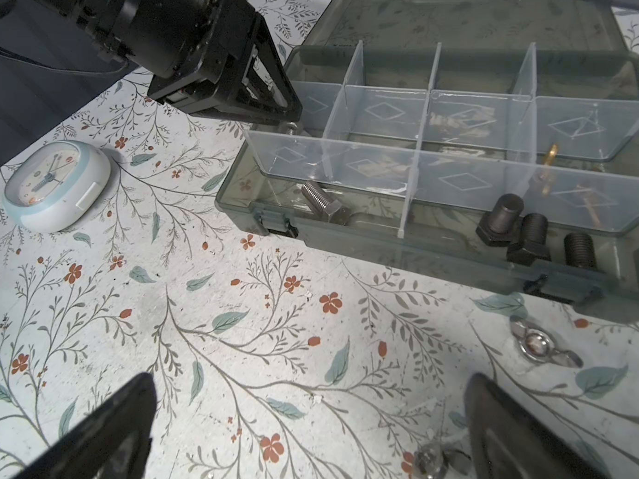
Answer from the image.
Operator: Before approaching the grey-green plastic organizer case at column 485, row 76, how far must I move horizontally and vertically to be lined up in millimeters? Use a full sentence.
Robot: Centering the claw on the grey-green plastic organizer case at column 485, row 76 means moving it 155 mm to the right and 67 mm up.
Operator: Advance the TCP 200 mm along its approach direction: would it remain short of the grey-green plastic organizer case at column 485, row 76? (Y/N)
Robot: Y
